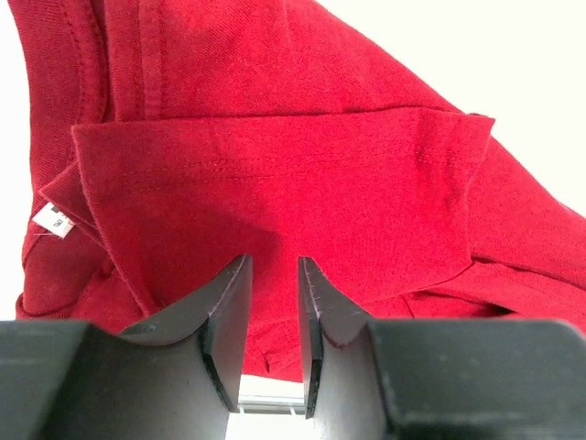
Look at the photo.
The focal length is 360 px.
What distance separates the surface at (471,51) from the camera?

0.165 metres

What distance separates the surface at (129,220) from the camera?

0.135 metres

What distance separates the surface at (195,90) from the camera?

0.133 metres

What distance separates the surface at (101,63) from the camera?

0.126 metres

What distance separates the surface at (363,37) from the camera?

0.147 metres

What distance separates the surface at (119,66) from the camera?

0.124 metres

